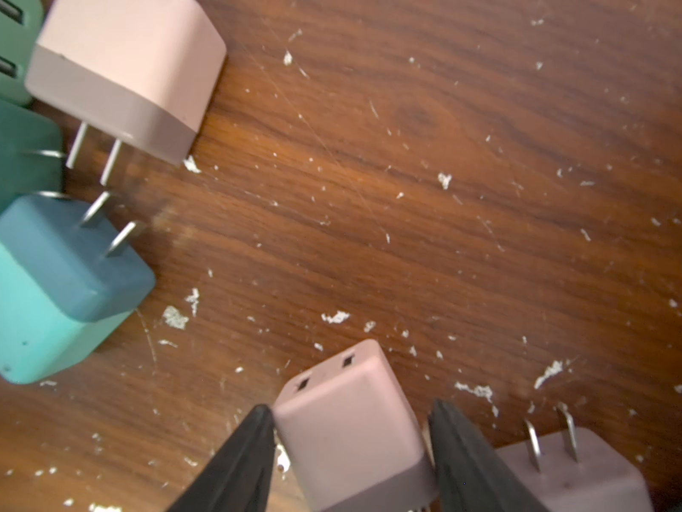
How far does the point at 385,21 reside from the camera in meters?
0.118

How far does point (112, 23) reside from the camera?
93mm

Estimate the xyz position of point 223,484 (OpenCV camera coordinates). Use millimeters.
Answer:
(-26, 47, 64)

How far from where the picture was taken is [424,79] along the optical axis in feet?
0.384

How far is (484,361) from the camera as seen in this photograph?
0.376 ft

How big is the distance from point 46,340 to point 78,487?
0.071 metres

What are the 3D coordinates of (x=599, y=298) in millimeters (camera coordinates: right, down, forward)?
(103, 16, 113)

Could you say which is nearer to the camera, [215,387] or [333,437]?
[333,437]

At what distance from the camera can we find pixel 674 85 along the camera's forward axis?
113mm

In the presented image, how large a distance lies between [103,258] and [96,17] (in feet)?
0.238

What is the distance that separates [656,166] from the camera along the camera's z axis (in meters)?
0.113

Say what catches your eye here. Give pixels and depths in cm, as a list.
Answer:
- pink plug (346, 434): 8.2 cm

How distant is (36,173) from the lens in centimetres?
10.5

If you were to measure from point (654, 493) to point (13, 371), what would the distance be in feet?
0.784

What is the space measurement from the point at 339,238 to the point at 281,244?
0.024 m

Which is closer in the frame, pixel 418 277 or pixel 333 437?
pixel 333 437

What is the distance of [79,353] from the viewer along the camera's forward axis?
108 millimetres
